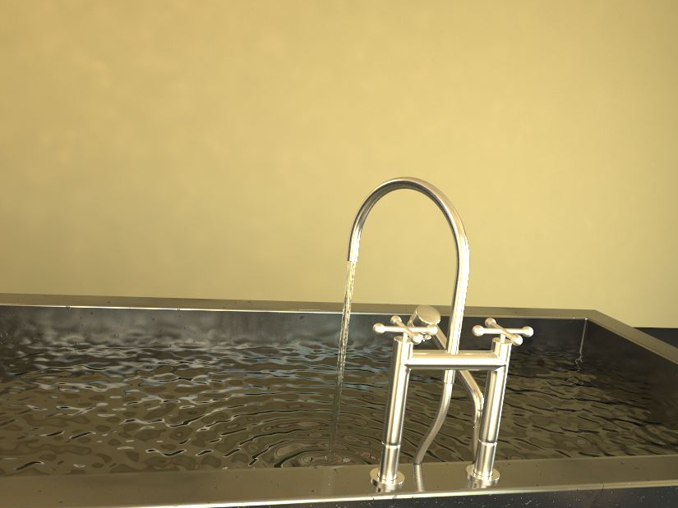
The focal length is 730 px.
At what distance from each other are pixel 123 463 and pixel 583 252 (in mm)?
4286

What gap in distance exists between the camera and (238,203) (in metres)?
4.33

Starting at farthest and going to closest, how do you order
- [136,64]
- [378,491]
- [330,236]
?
[330,236] > [136,64] > [378,491]

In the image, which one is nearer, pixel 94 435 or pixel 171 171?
pixel 94 435

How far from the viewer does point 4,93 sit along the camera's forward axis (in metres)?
3.86

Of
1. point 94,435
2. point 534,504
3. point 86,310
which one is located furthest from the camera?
point 86,310

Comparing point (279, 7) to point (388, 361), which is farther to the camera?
point (279, 7)

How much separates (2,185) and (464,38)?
2.84m

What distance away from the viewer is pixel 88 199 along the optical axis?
4.09 m

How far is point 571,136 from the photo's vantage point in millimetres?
4840

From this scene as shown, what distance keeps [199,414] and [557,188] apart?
3.84m

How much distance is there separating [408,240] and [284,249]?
805 millimetres

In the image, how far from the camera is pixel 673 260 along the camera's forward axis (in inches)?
207

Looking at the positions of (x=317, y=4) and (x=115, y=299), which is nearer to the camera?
(x=115, y=299)

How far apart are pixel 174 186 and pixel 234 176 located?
35 centimetres

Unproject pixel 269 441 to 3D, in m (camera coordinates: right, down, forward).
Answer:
(-0.14, 0.38, 1.47)

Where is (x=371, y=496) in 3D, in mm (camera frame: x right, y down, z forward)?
(48, 356, 1080)

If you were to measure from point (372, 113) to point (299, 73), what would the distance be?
0.51 m

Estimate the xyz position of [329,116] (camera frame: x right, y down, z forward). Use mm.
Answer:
(-60, -825, 4367)

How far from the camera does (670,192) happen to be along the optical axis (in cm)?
514

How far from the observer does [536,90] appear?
470 centimetres

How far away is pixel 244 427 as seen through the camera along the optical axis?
5.02 ft

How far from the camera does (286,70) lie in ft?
13.9
